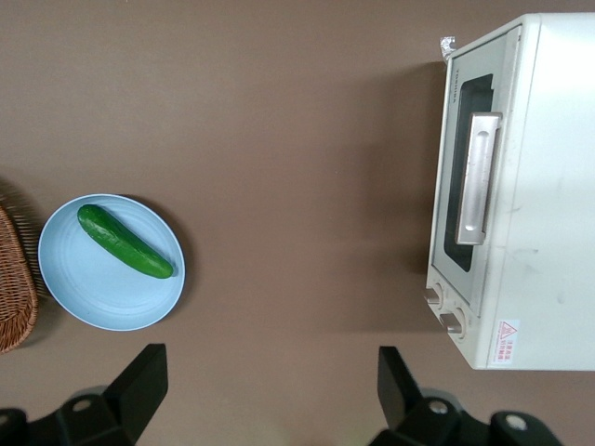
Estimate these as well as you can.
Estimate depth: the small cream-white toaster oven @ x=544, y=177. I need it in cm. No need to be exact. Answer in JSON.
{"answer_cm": 34}
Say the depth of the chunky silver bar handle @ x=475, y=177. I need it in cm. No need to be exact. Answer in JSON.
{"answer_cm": 35}
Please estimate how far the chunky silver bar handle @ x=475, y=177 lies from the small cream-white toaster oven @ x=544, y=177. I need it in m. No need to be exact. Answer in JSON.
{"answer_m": 0.06}
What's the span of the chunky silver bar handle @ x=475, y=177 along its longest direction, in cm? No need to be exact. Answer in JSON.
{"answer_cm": 13}
